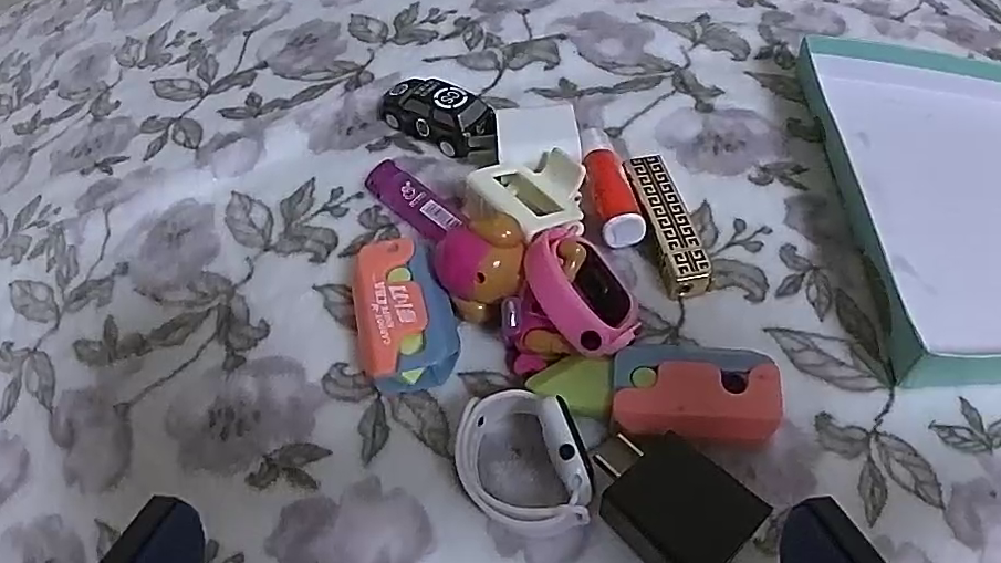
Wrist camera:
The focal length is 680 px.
If the robot picked up the black charger, which way would it have to carry it in the image to reach the black toy car, down or up?
Options: down | up
up
Getting the black charger to the white wristband means moving it which way on screen, right or left?
Options: right | left
left
From the viewpoint of the camera, is the black toy car to the right or left of the coral block @ column 698, row 395?
Options: right | left
left
